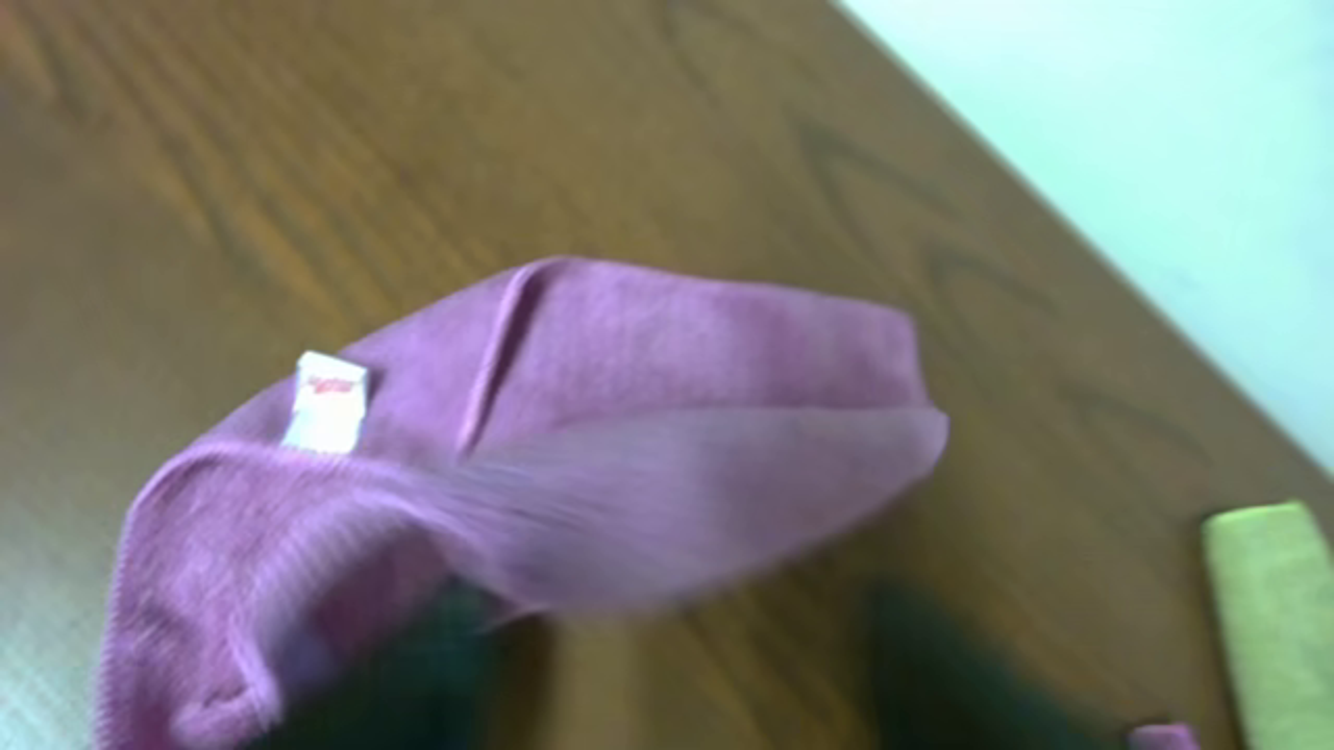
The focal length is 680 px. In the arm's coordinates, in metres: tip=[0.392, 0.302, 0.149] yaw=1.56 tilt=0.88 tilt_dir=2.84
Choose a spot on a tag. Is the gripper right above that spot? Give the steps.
Tag: at (322, 430)
Going straight down, the gripper lands at: (511, 638)
Gap right in the image ≈ -0.070 m
Gap up in the image ≈ 0.063 m
Image right, in the arm's axes = (cos(yaw), sin(yaw)) = (cos(1.56), sin(1.56)) = (0.011, 1.000)
Image up, in the arm's axes = (-sin(yaw), cos(yaw)) = (-1.000, 0.011)
Move = gap right · image right + gap up · image up = -0.070 · (0.011, 1.000) + 0.063 · (-1.000, 0.011) = (-0.064, -0.069) m
New position = tip + move = (0.392, 0.302) + (-0.064, -0.069) = (0.328, 0.233) m
Distance to move = √((-0.064)² + (-0.069)²) = 0.094 m
Lined up (within 0.02 m)? 0.094 ≥ 0.02, so no
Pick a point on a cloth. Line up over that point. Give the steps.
Cloth: at (1266, 551)
Going straight down, the gripper lands at: (511, 638)
Gap right in the image ≈ 0.388 m
Gap up in the image ≈ 0.049 m
Image right, in the arm's axes = (cos(yaw), sin(yaw)) = (cos(1.56), sin(1.56)) = (0.011, 1.000)
Image up, in the arm's axes = (-sin(yaw), cos(yaw)) = (-1.000, 0.011)
Move = gap right · image right + gap up · image up = 0.388 · (0.011, 1.000) + 0.049 · (-1.000, 0.011) = (-0.045, 0.389) m
New position = tip + move = (0.392, 0.302) + (-0.045, 0.389) = (0.347, 0.691) m
Distance to move = √((-0.045)² + 0.389²) = 0.392 m
Lined up before moving (within 0.02 m)? 0.392 ≥ 0.02, so no
